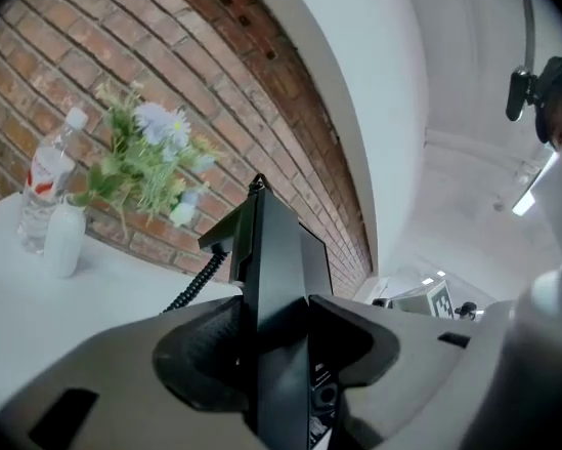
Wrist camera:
camera-nearest of the spot at x=390, y=150 and the spot at x=263, y=264: The spot at x=263, y=264
camera-to-spot at x=381, y=279 distance: 249.1 centimetres
direct distance the spot at x=380, y=302–the spot at x=390, y=150: 77.6 centimetres
estimated depth of the spot at x=242, y=99: 31.2 centimetres
farther object (the spot at x=339, y=248 | the spot at x=370, y=142): The spot at x=339, y=248
the spot at x=380, y=302 z-depth: 17.2 centimetres
